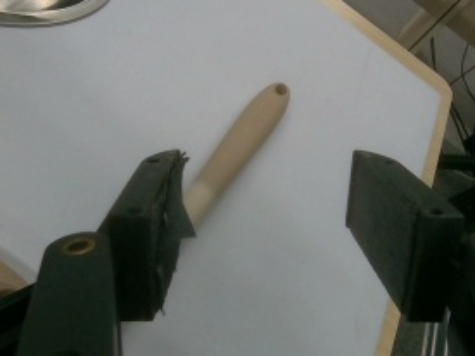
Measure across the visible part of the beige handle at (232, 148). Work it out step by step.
Real size ≈ 1.9 cm
Endpoints: (222, 140), (247, 159)
Apparent size = sqrt((247 - 222)^2 + (159 - 140)^2) = 31 px
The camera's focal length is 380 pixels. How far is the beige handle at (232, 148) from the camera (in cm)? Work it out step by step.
Distance from the camera = focal length * real size / apparent size = 380 * 1.9 / 31 = 23.3 cm
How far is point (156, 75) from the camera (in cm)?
25.5
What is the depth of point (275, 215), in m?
0.232
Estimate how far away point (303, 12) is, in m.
0.378
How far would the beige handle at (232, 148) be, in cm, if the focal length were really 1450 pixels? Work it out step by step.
Distance from the camera = focal length * real size / apparent size = 1450 * 1.9 / 31 = 88.9 cm
